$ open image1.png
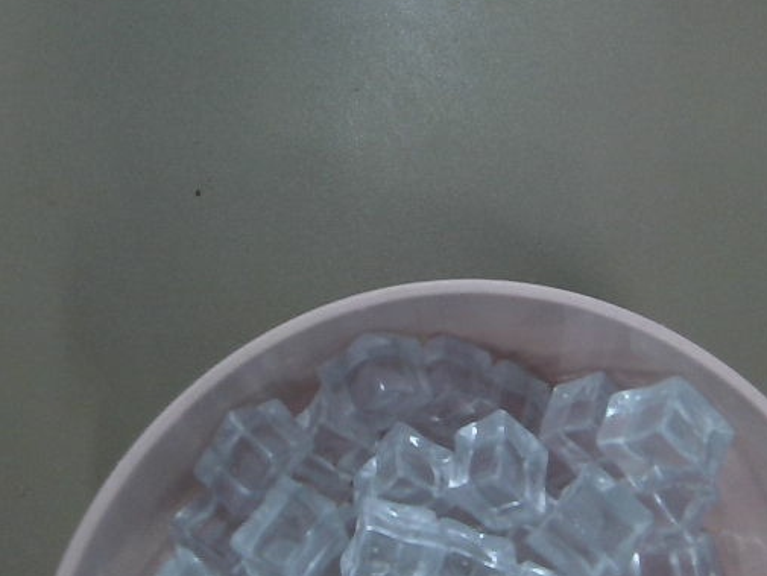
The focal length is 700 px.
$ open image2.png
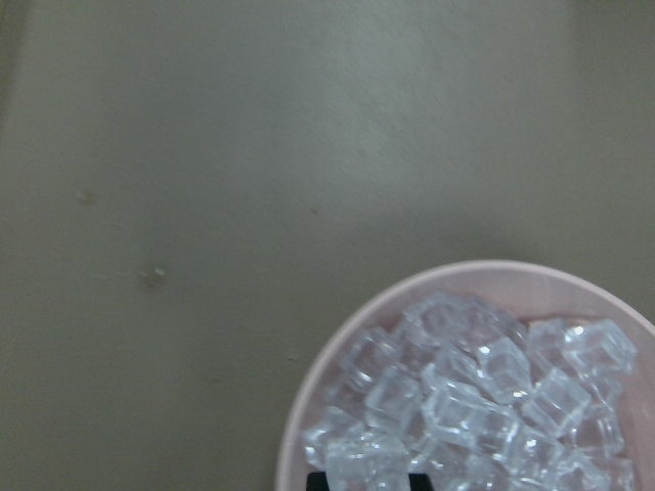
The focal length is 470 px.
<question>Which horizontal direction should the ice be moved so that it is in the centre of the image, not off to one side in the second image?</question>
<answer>left</answer>
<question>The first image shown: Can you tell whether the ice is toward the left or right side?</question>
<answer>right</answer>
